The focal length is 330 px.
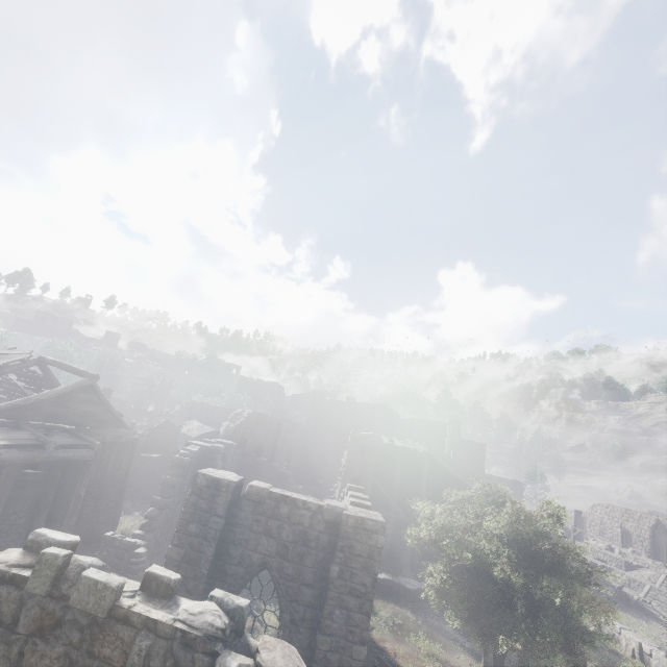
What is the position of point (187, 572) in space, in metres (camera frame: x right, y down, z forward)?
(-4.13, 6.75, 9.41)

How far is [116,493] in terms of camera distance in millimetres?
20125

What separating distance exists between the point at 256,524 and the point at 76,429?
13537 mm

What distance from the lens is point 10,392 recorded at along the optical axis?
24.4 meters

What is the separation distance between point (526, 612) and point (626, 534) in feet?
126

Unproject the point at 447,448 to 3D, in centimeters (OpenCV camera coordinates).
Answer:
(1569, 1583, 4584)

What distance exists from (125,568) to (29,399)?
8.65 meters

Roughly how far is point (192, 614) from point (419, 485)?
2969 centimetres

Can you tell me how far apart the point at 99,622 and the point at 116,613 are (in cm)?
22

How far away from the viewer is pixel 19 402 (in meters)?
14.9

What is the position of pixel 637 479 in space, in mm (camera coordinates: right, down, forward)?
(70541, 34000, 77438)

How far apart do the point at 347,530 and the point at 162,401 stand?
69563 millimetres

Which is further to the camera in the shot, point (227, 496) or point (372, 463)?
point (372, 463)

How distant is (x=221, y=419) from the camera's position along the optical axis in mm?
49938

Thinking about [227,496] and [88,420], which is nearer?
[227,496]

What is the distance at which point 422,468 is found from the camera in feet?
94.8

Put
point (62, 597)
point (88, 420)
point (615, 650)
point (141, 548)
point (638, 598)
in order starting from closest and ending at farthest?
point (62, 597)
point (141, 548)
point (88, 420)
point (615, 650)
point (638, 598)

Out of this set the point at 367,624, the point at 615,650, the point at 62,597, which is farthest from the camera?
the point at 615,650

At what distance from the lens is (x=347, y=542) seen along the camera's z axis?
9656mm

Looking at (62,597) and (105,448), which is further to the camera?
(105,448)

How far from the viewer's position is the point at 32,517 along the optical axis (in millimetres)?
15703

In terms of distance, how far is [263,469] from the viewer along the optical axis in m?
28.5

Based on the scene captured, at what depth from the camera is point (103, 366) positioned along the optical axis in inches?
2685
